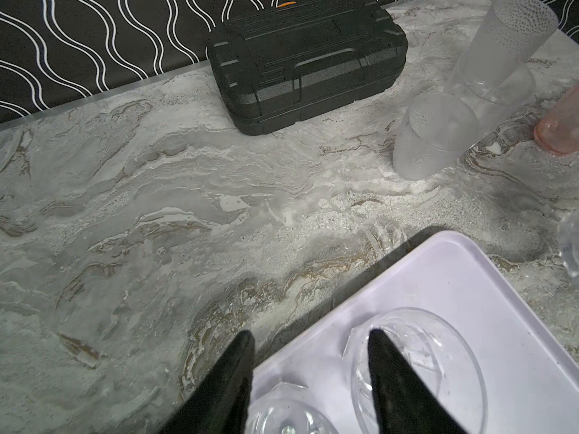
So is the lilac tray at (544, 396) left of the fingers, or right of them? right
What would it take, sideways and vertically, for the arm to point at the black case at (302, 58)? Roughly is fine. Say it as you would aloud. left by one centimetre, up by ten centimetres
Approach-axis distance from fingertips to the lilac tray at (544, 396), please. Roughly is fine. Say it as you would aloud. six centimetres
How far must the jaws travel forward to reach the level of the black case at (302, 58)? Roughly is fine. Say it as you would aloud. twenty-seven centimetres
